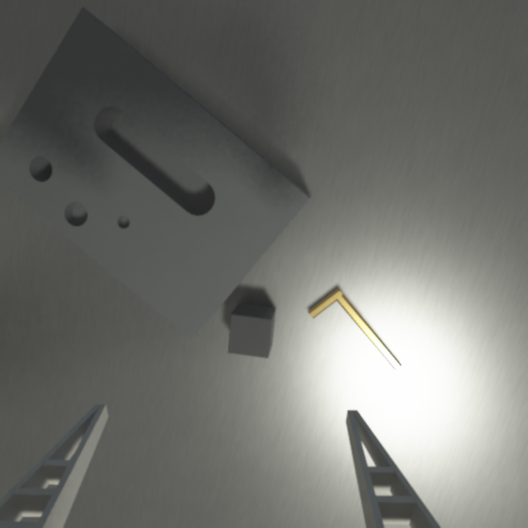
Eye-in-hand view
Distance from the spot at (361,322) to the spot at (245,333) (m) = 0.07 m
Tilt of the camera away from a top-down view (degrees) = 12°
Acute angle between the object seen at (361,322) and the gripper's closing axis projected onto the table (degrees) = 48°
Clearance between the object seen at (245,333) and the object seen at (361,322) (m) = 0.02 m
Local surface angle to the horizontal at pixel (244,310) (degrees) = 90°
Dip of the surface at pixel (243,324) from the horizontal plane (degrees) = 0°
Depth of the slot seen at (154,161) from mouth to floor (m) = 0.02 m
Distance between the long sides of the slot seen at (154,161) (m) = 0.02 m
